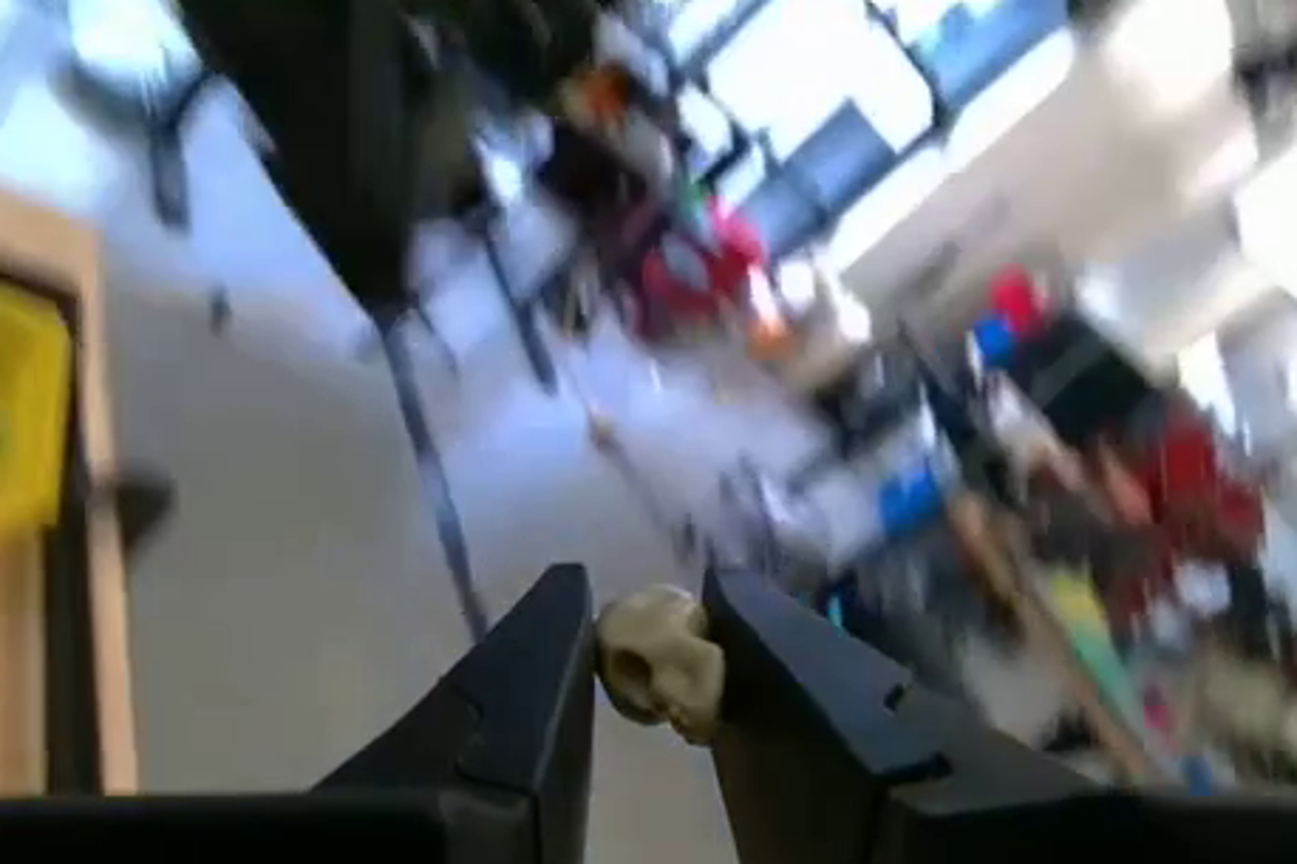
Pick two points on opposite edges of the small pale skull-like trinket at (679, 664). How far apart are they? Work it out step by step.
Physical size ≈ 1.2 cm
Edge pixels: (610, 694), (719, 647)
Size in the image = sqrt((719 - 610)^2 + (694 - 647)^2) = 119 px
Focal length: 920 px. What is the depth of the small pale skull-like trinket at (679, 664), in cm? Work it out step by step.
Depth = focal length * physical size / size in the image = 920 * 1.2 / 119 = 9.3 cm
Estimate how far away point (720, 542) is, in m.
3.476
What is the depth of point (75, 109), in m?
2.312
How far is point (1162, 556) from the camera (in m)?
3.025
